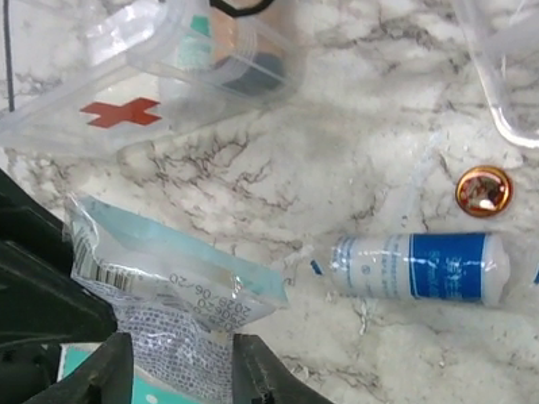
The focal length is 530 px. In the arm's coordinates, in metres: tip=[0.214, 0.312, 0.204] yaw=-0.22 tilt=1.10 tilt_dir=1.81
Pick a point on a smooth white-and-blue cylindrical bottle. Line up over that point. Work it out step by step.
Smooth white-and-blue cylindrical bottle: at (420, 266)
Going straight down, the gripper lands at: (222, 339)
Offset right in the picture ≈ 0.016 m
Offset up in the picture ≈ 0.028 m
Picture right, in the arm's axes = (cos(yaw), sin(yaw)) = (cos(-0.22), sin(-0.22)) = (0.976, -0.218)
Picture up, in the arm's axes = (-sin(yaw), cos(yaw)) = (0.218, 0.976)
Move = offset right * picture right + offset up * picture up = 0.016 * (0.976, -0.218) + 0.028 * (0.218, 0.976) = (0.022, 0.024) m
New position = tip + move = (0.214, 0.312) + (0.022, 0.024) = (0.236, 0.336) m
Length of the move = sqrt(0.022^2 + 0.024^2) = 0.033 m
Lined up already (within 0.02 m)? 0.033 >= 0.02, so no
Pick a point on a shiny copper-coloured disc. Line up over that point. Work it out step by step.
Shiny copper-coloured disc: at (482, 188)
Going straight down, the gripper lands at: (222, 339)
Offset right in the picture ≈ 0.040 m
Offset up in the picture ≈ 0.067 m
Picture right, in the arm's axes = (cos(yaw), sin(yaw)) = (cos(-0.22), sin(-0.22)) = (0.976, -0.218)
Picture up, in the arm's axes = (-sin(yaw), cos(yaw)) = (0.218, 0.976)
Move = offset right * picture right + offset up * picture up = 0.040 * (0.976, -0.218) + 0.067 * (0.218, 0.976) = (0.054, 0.057) m
New position = tip + move = (0.214, 0.312) + (0.054, 0.057) = (0.268, 0.369) m
Length of the move = sqrt(0.054^2 + 0.057^2) = 0.079 m
Lined up already (within 0.02 m)? 0.079 >= 0.02, so no
